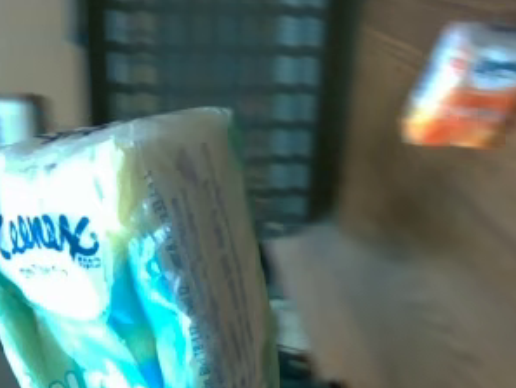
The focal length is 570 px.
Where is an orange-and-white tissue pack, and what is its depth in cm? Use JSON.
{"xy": [489, 63], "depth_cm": 29.5}
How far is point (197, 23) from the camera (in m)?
0.525
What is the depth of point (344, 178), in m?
0.619
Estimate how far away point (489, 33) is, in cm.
29.4
